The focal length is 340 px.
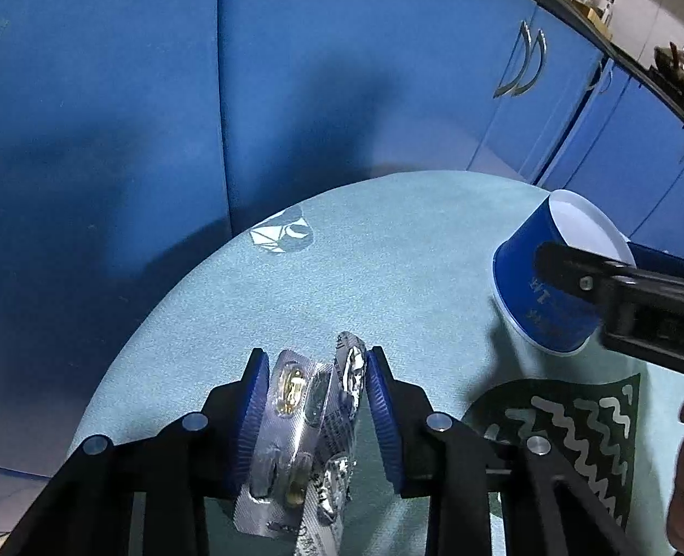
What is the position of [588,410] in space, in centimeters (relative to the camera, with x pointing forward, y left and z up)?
(13.9, -13.7, -7.1)

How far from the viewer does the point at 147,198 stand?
0.158 meters

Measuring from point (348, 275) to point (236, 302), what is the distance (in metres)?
0.055

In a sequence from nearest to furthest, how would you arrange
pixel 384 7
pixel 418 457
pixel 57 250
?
pixel 418 457, pixel 57 250, pixel 384 7

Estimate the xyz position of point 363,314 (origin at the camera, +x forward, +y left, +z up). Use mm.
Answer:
(153, -10, -16)

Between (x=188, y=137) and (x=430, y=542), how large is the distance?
0.186 meters

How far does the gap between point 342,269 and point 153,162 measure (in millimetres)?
111

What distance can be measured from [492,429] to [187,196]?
7.85 inches

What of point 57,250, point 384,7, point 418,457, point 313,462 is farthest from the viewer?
point 384,7

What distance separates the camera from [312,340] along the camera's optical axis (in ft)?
0.464

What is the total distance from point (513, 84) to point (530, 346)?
368 millimetres

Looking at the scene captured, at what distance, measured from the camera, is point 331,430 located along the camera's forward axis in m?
0.098

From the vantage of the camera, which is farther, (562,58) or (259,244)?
(562,58)

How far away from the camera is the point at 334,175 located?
0.264 meters

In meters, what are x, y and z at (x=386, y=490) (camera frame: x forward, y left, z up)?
(0.109, -0.018, -0.080)

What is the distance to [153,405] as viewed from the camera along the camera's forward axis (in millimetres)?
112

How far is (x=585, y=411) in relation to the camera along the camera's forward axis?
0.139m

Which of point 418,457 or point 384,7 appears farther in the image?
point 384,7

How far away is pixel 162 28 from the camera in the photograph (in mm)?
97

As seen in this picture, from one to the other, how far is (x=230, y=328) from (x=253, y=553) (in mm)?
93

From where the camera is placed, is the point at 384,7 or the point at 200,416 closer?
the point at 200,416

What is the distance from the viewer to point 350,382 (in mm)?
109

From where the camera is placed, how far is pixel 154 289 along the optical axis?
209mm
